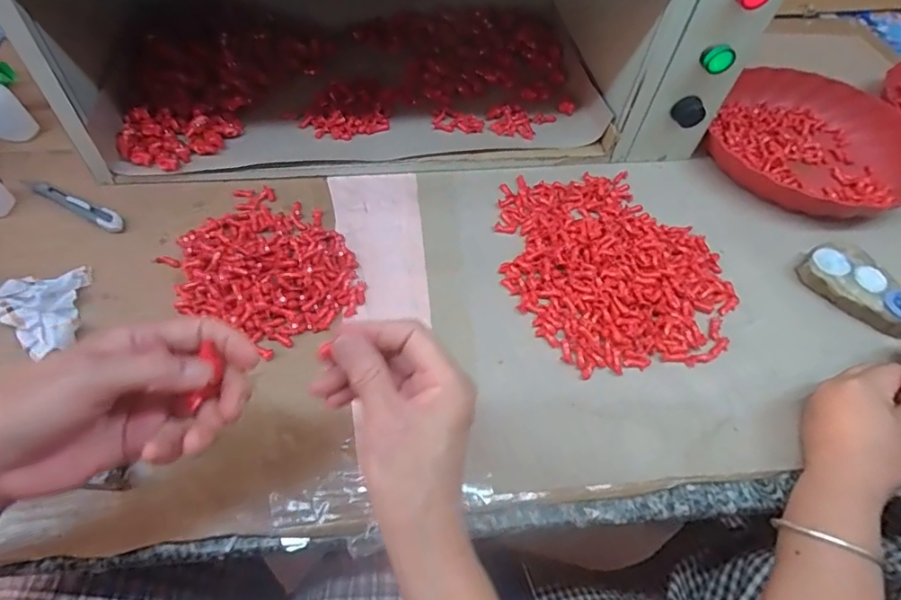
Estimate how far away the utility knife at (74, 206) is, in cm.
53.1
